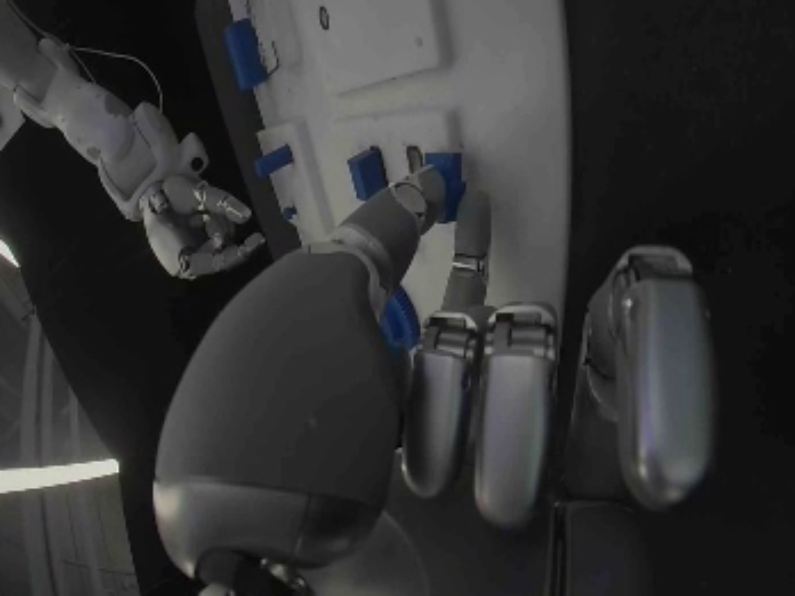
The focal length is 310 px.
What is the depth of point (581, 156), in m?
0.101
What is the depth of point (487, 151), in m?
0.129
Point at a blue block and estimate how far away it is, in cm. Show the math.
Pixel: (243, 46)
Opposite edges: (235, 21), (254, 87)
Apparent size = √((254 - 235)² + (87 - 21)²) = 69 px
Physical size ≈ 6.1 cm
Depth = focal length × physical size / apparent size = 310 × 6.1 / 69 = 27.4 cm
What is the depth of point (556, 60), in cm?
8.7
